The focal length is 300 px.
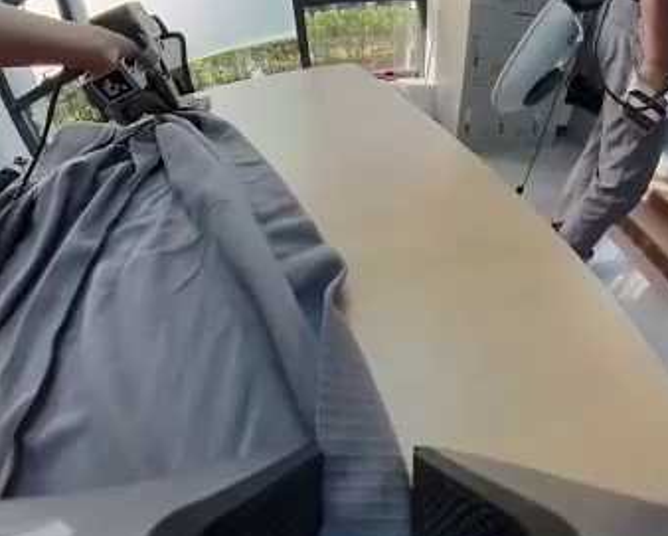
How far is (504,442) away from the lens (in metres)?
0.11

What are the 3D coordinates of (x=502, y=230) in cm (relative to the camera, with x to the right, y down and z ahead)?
(12.4, -3.0, 20.0)

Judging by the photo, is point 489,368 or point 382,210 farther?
point 382,210

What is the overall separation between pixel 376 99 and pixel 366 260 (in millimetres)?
356

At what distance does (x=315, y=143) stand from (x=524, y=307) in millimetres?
278

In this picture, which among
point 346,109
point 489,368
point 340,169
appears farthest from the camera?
point 346,109

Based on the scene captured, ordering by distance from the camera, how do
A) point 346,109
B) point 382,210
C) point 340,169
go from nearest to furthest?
point 382,210
point 340,169
point 346,109

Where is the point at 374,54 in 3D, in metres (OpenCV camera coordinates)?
(0.274, -1.694, 2.114)

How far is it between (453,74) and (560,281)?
2.06 metres

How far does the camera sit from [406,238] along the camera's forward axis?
0.663 ft

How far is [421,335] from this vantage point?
14.8cm

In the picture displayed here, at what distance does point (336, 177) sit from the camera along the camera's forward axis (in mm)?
269

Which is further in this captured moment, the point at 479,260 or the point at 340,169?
the point at 340,169

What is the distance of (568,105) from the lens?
1.78 metres

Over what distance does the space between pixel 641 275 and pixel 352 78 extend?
1.47 m

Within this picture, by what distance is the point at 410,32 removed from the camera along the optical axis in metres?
2.00

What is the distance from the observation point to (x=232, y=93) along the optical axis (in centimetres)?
64.9

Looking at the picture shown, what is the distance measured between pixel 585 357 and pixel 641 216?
1.73m

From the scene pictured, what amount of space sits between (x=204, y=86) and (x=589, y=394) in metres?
2.80

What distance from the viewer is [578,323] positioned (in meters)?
0.14

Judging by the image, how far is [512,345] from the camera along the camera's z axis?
5.45 inches

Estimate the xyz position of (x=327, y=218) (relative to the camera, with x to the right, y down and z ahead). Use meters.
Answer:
(-0.005, -0.038, 0.227)

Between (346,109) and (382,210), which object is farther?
(346,109)
